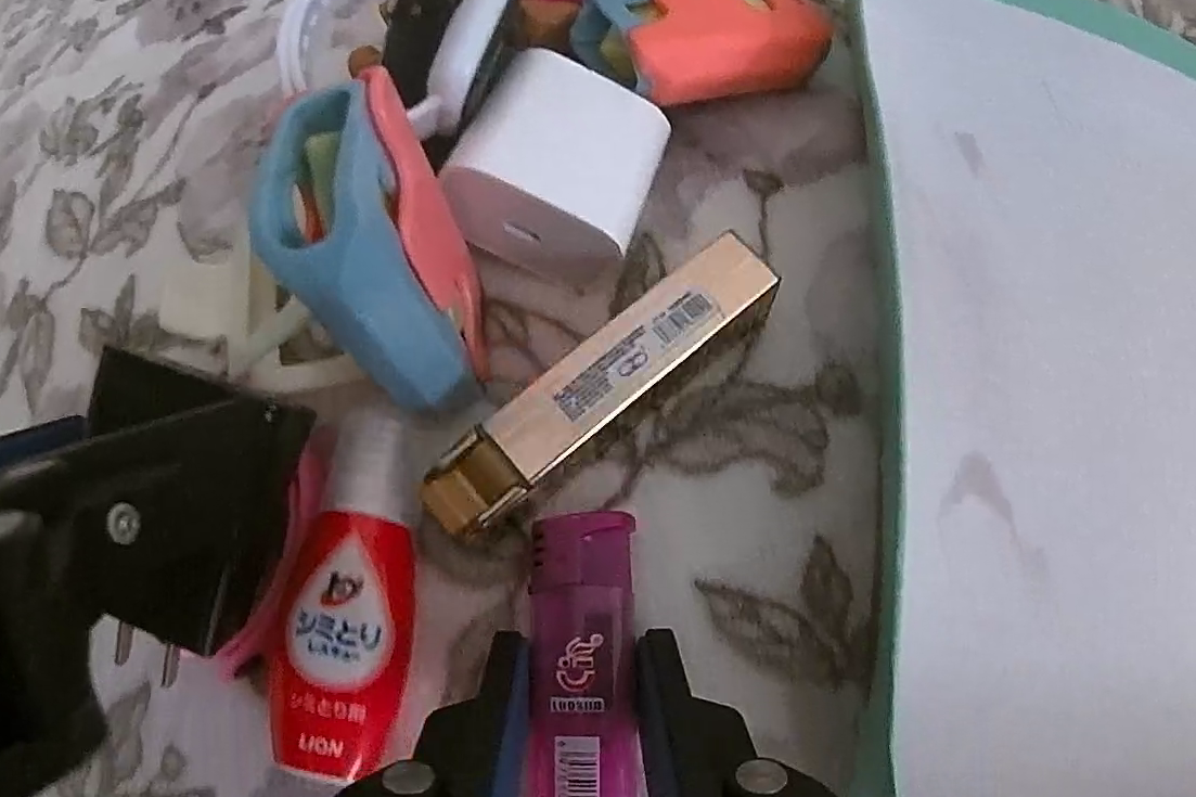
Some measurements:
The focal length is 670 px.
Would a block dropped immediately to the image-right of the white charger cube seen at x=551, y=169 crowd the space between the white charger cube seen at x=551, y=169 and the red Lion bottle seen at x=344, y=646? No.
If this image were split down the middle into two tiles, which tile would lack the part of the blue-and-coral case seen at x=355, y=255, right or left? Right.
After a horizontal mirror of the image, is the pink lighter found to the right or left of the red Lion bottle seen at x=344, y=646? Left.
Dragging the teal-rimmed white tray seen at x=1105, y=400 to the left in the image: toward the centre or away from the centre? Toward the centre.
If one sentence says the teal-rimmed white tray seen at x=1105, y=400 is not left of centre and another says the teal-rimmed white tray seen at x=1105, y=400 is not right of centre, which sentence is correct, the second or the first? The first.
